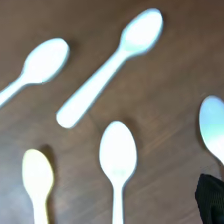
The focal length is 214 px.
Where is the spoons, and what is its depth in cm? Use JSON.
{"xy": [118, 151], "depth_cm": 22.6}
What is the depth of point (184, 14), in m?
0.24
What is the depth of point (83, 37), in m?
0.26
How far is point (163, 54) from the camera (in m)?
0.24
